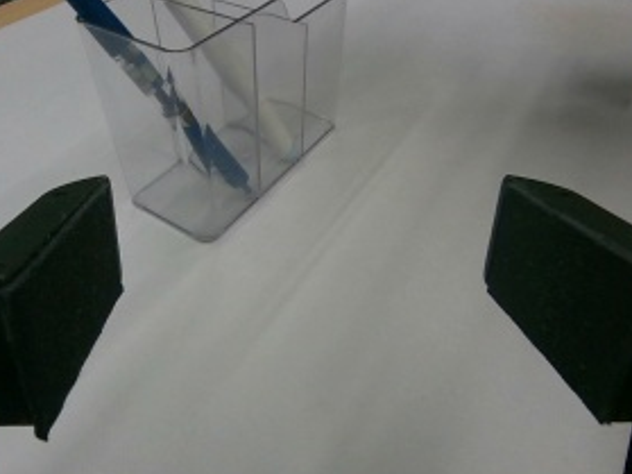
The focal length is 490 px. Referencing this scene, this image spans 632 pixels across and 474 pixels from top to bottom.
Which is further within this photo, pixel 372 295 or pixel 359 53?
pixel 359 53

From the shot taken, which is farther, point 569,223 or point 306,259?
point 306,259

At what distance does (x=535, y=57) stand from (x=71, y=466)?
0.40 metres

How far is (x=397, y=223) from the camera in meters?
0.26

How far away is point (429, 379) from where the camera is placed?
19.9 cm

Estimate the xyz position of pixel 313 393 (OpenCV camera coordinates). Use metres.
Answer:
(-0.001, 0.061, 0.192)

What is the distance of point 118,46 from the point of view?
0.18 m

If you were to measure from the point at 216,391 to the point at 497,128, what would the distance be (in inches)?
9.33

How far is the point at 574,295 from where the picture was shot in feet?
0.28

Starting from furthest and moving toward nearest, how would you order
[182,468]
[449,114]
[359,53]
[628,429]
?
[359,53] > [449,114] > [628,429] > [182,468]

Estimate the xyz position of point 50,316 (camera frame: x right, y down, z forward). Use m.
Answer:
(-0.041, 0.012, 0.072)

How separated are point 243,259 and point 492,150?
16.7cm

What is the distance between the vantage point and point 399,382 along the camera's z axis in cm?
19.8

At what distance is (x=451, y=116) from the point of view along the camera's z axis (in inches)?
12.79

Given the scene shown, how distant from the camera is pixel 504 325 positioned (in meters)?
0.22

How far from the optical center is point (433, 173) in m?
0.29

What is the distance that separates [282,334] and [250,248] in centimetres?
5.1

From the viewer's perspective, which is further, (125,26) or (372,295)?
(372,295)

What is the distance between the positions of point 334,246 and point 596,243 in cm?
16.8

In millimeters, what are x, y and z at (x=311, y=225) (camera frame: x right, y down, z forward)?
(-3, -6, 254)

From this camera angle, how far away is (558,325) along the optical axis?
0.09 m

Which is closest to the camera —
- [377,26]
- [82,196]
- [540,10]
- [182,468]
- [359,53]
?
[82,196]
